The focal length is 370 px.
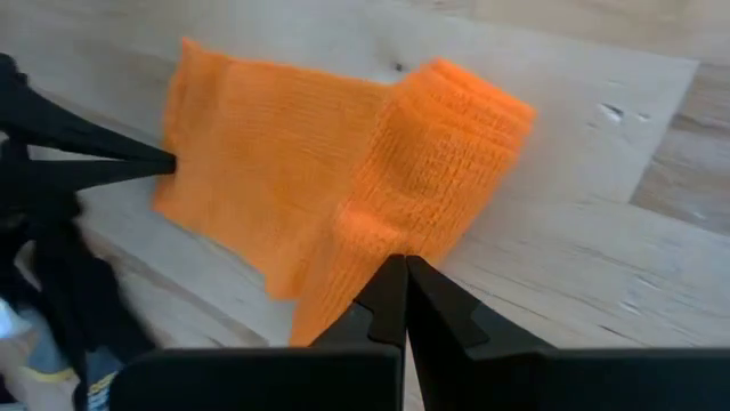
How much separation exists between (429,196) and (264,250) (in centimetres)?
9.5

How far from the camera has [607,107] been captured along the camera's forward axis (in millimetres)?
114

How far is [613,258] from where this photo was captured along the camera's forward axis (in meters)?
0.122

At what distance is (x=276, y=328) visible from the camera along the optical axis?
0.200 m

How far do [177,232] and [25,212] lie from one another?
0.225 ft

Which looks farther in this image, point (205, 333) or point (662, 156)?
point (205, 333)

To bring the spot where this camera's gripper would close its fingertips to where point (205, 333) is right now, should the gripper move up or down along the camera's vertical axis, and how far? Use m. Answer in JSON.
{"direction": "down", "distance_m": 0.060}

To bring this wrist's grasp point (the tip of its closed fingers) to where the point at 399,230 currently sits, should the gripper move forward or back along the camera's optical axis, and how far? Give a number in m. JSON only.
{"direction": "forward", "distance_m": 0.024}

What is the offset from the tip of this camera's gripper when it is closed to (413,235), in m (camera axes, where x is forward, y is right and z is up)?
(0.023, 0.005, 0.008)

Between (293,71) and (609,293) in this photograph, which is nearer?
(609,293)

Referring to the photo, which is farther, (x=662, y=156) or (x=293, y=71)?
(x=293, y=71)

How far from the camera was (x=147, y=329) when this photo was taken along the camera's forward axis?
0.846 feet

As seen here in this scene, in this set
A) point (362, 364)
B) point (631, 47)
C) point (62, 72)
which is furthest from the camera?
point (62, 72)

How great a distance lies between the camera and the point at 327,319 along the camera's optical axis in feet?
0.480

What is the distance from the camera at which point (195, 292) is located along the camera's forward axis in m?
0.225

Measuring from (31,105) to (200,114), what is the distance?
7.1 cm

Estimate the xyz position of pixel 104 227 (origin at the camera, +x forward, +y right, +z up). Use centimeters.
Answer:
(25.5, -18.6, -1.4)

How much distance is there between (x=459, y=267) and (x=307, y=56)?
0.355 feet

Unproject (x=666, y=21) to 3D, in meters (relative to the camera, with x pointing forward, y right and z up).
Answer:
(0.103, 0.084, 0.053)

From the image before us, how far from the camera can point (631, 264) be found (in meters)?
0.120

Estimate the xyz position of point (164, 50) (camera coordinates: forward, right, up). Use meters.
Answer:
(0.192, -0.108, 0.083)

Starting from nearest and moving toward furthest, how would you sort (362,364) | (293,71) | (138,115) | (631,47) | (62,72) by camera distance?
1. (362,364)
2. (631,47)
3. (293,71)
4. (138,115)
5. (62,72)

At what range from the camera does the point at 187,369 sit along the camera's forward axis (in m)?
0.034

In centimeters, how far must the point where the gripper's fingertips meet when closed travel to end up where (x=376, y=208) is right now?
3.3

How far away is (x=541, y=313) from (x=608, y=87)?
80mm

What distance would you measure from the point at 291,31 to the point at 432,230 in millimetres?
104

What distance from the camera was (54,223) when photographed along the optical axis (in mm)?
265
